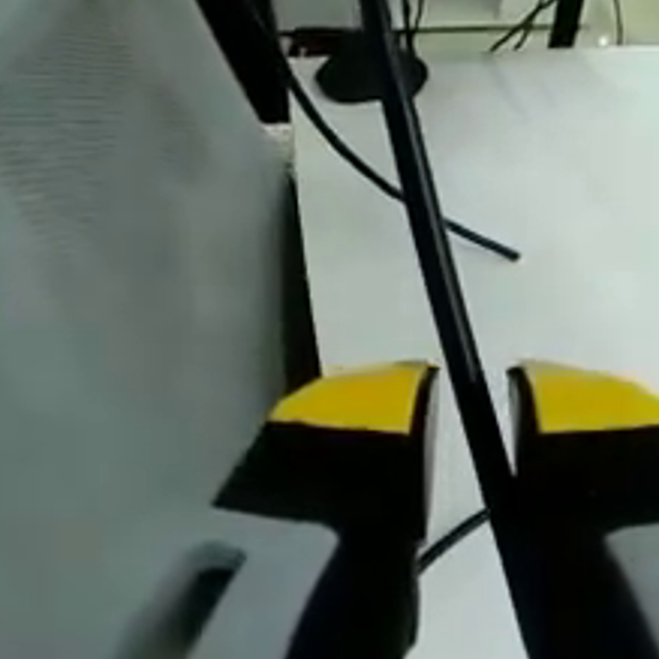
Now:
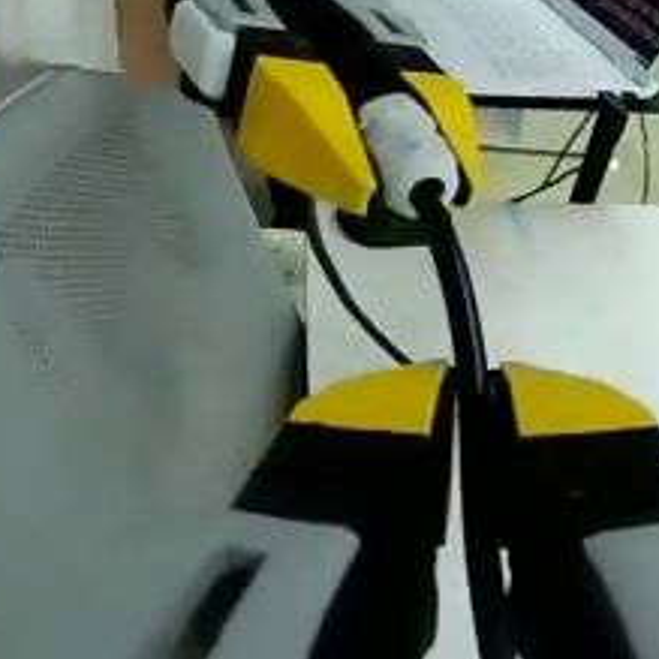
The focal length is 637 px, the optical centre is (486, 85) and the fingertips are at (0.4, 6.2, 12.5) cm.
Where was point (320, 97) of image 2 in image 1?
out of view
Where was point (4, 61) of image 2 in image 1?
out of view
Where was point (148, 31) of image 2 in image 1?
out of view
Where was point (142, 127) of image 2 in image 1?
out of view
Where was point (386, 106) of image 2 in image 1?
out of view
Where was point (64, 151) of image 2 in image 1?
[47, 14]
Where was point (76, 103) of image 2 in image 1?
out of view
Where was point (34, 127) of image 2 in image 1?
out of view
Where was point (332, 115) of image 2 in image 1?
out of view
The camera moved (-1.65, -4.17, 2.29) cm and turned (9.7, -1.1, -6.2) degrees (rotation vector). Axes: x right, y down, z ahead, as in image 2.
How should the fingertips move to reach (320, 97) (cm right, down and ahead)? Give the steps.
Match in image 1: out of view, so can't triangulate
Depth by eye ≈ 15.5 cm
Right of the camera = (x - centre x) · depth / focal length = (320 - 486) · 15.5 / 637 = -4.0 cm
Down from the camera = (y - centre y) · depth / focal length = (97 - 85) · 15.5 / 637 = 0.3 cm
Offset = (right, down, depth) - fingertips = (-4.0, 0.3, 15.5) - (0.4, 6.2, 12.5) = (-4.4, -5.9, 3.0) cm
Would the fingertips close on that exact spot? no
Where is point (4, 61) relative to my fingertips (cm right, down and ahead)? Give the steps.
Match in image 1: out of view, so can't triangulate
Depth by eye ≈ 23.5 cm
Right of the camera ≈ -22.5 cm
Down from the camera ≈ -1.1 cm
Offset = (right, down, depth) - fingertips = (-22.5, -1.1, 23.5) - (0.4, 6.2, 12.5) = (-22.9, -7.3, 11.0) cm
Would the fingertips close on that exact spot? no
